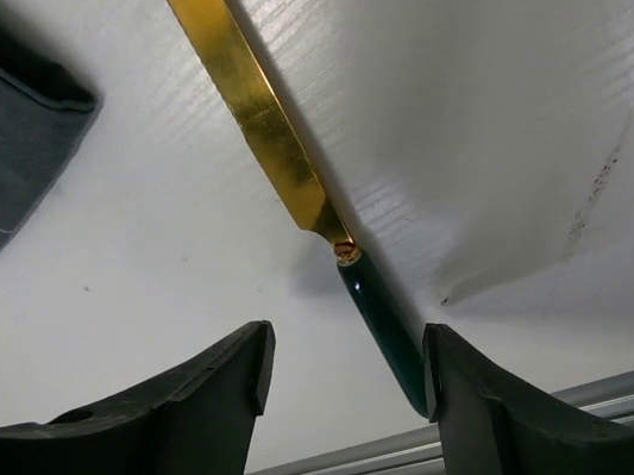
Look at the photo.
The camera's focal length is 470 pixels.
[INFO] sideways alignment to the knife: 3.0 centimeters to the left
[INFO] the knife ahead of fingertips along the gripper's axis: 3.3 centimeters
